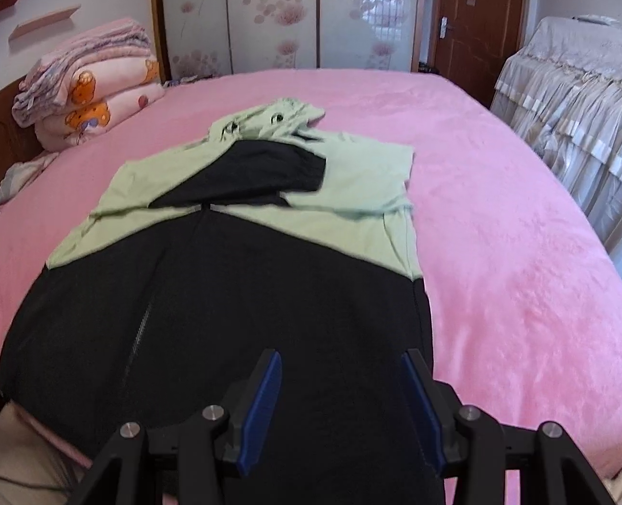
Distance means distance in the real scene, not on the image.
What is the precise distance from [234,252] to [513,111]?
1.649 meters

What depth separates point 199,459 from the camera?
54 millimetres

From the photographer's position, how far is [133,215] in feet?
1.259

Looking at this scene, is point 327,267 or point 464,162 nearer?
point 327,267

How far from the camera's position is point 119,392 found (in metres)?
0.194

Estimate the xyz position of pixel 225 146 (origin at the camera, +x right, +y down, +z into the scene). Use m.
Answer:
(-0.162, -0.198, 0.509)

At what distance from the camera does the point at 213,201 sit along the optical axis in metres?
0.382

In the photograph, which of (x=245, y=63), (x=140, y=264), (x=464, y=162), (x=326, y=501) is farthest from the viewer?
(x=245, y=63)

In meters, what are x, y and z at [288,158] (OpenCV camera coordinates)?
(-0.037, -0.149, 0.448)

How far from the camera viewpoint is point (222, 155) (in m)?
0.464

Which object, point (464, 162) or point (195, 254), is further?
point (464, 162)

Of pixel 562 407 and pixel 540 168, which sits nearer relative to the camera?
pixel 562 407

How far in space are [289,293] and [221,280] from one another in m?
0.071

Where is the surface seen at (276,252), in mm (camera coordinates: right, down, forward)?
(-35, 0, 297)

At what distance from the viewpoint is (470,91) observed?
2137 millimetres

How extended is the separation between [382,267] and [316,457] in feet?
0.578

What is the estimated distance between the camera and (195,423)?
68 mm

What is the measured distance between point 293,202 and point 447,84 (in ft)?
3.744

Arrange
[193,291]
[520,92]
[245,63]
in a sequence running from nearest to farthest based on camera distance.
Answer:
[193,291]
[520,92]
[245,63]

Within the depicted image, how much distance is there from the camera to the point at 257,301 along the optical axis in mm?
253

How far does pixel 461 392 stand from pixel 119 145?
39.67 inches

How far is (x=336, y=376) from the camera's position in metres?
0.198

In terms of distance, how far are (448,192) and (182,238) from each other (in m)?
0.355
